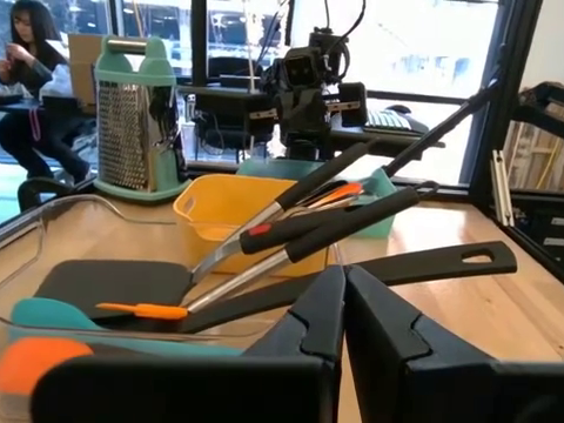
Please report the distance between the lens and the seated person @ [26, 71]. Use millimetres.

2050

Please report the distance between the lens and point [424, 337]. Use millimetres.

63

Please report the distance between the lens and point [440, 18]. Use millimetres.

3052

